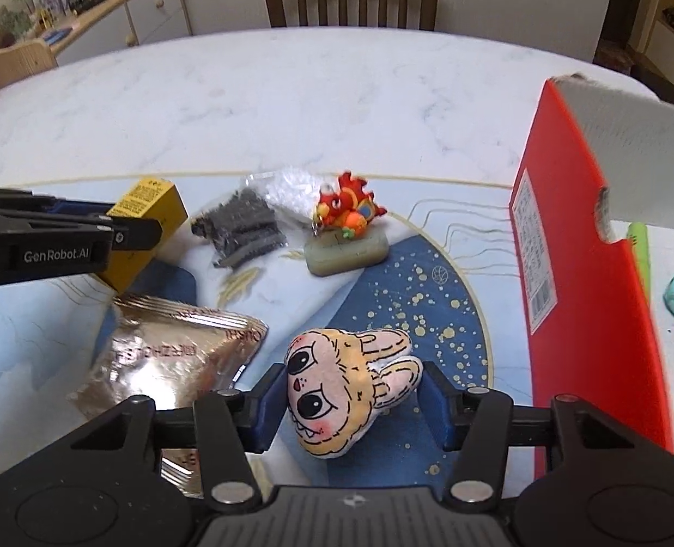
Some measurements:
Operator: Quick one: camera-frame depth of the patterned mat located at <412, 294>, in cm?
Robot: 24.1 cm, roughly.
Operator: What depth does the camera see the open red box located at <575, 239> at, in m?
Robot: Maybe 0.162 m.
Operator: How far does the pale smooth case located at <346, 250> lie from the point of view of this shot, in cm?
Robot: Estimated at 24.4 cm.
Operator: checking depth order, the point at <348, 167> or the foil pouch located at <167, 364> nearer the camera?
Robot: The foil pouch located at <167, 364> is closer to the camera.
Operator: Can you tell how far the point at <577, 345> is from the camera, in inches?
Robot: It's about 6.0 in away.
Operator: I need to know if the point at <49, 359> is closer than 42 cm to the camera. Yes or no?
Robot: yes
